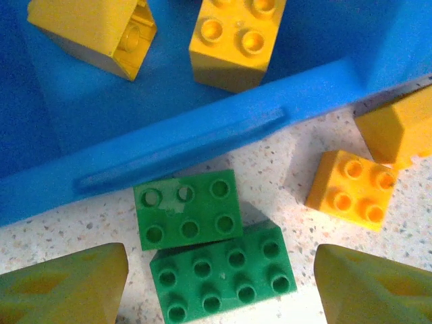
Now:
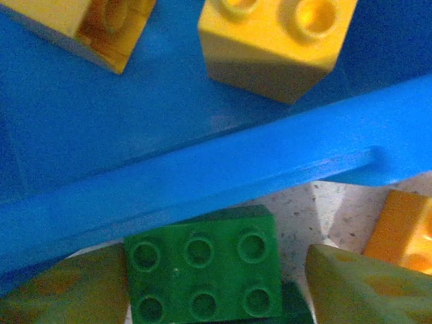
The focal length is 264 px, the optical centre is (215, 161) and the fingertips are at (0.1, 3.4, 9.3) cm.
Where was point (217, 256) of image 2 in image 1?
[196, 196]
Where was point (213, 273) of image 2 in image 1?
[195, 207]
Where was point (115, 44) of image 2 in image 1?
[131, 60]
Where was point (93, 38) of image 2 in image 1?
[118, 56]
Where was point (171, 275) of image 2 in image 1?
[167, 211]
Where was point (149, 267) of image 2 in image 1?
[152, 205]
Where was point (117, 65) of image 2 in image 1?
[131, 74]
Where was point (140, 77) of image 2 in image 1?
[146, 82]
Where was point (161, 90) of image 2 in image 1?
[161, 91]
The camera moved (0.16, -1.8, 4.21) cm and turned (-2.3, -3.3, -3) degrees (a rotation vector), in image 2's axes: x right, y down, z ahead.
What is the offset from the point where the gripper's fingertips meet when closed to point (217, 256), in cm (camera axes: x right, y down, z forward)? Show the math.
Match in image 1: (196, 196)
Lens distortion: small
With the camera's turn undone = (196, 196) rotated by (2.3, 3.3, 3) degrees = (210, 185)
Disparity in y = 185 - 256 = -71 px
Pixels from centre = 185 - 161 = 24 px
Depth = (focal length * move down - pixels from centre * move ahead) / disparity = (264 * (-1.8) - 24 * 4.21) / (-71) = (-475.2 - 101.04) / (-71) = -576.24 / (-71) = 8.1 cm
Right of the camera = (x - centre x) * depth / focal length = (217 - 215) * 8.1 / 264 = 0.1 cm
Down from the camera = (y - centre y) * depth / focal length = (256 - 161) * 8.1 / 264 = 2.9 cm
From the fingertips = (right, down, depth) - fingertips = (0.1, 2.9, 8.1) - (0.1, 3.4, 9.3) = (0.0, -0.5, -1.2) cm
Would closing now pinch that exact spot? yes
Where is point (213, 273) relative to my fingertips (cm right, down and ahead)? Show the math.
Match in image 1: (195, 207)
Lens distortion: small
With the camera's turn undone = (195, 207) rotated by (2.3, 3.3, 3) degrees = (208, 195)
Disparity in y = 195 - 273 = -78 px
Pixels from centre = 195 - 161 = 34 px
Depth = (focal length * move down - pixels from centre * move ahead) / disparity = (264 * (-1.8) - 34 * 4.21) / (-78) = (-475.2 - 143.14) / (-78) = -618.34 / (-78) = 7.9 cm
Right of the camera = (x - centre x) * depth / focal length = (213 - 215) * 7.9 / 264 = -0.1 cm
Down from the camera = (y - centre y) * depth / focal length = (273 - 161) * 7.9 / 264 = 3.4 cm
From the fingertips = (right, down, depth) - fingertips = (-0.1, 3.4, 7.9) - (0.1, 3.4, 9.3) = (-0.2, 0.0, -1.4) cm
Would closing now pinch that exact spot? yes
